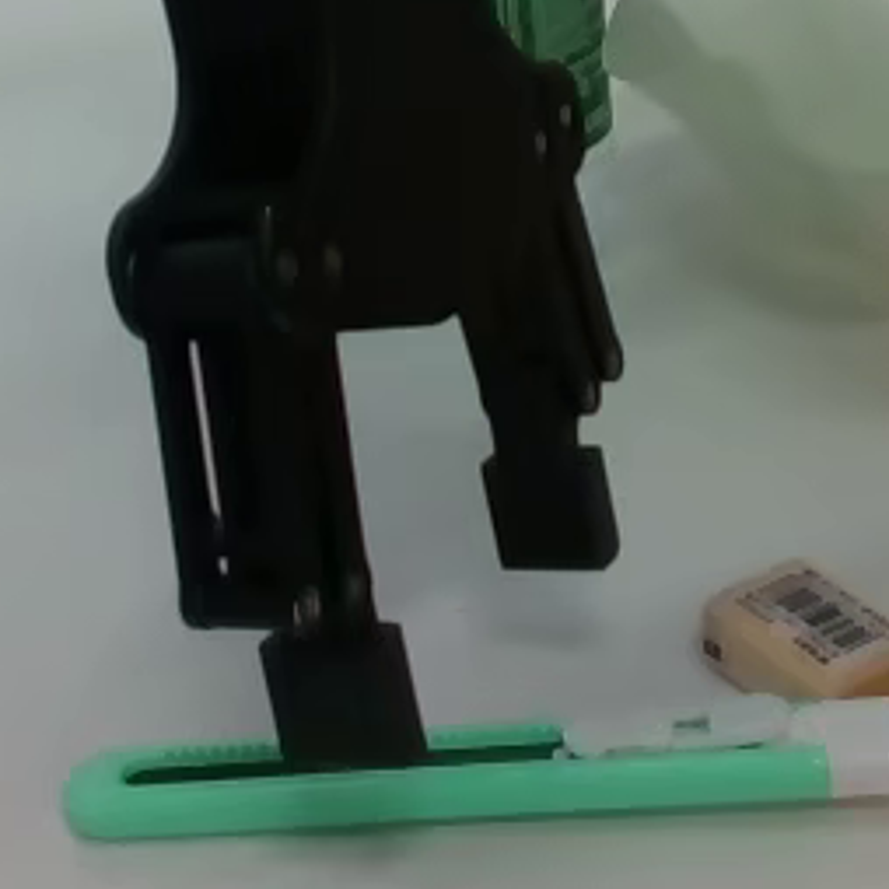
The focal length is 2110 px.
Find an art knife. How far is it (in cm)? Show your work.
Position in the image: (477, 775)
Edges: (484, 728), (489, 819)
Size in pixels = √((489 − 484)² + (819 − 728)²) = 91 px
Real size ≈ 1.4 cm
Depth = focal length × real size ÷ size in pixels = 2110 × 1.4 ÷ 91 = 32.5 cm
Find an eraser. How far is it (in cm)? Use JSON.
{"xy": [817, 631], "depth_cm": 33.6}
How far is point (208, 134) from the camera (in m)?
0.275
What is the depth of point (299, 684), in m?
0.288
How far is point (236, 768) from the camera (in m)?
0.326
